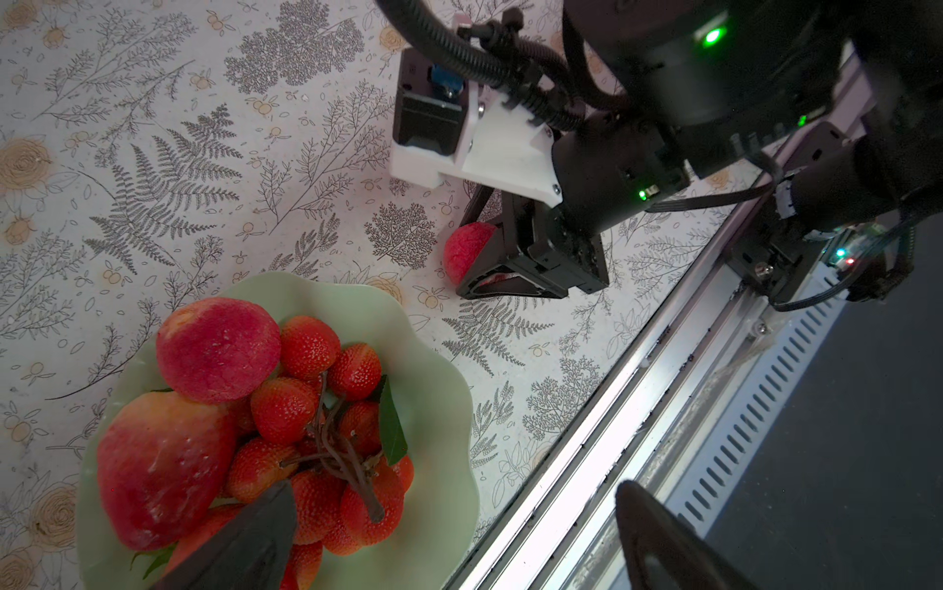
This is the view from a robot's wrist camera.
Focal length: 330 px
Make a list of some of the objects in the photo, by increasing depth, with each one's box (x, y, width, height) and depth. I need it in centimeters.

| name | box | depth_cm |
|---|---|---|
| red peach | [97, 391, 139, 160] | 16.4 |
| red peach | [156, 297, 125, 106] | 16.8 |
| light green bowl | [77, 272, 402, 318] | 22.2 |

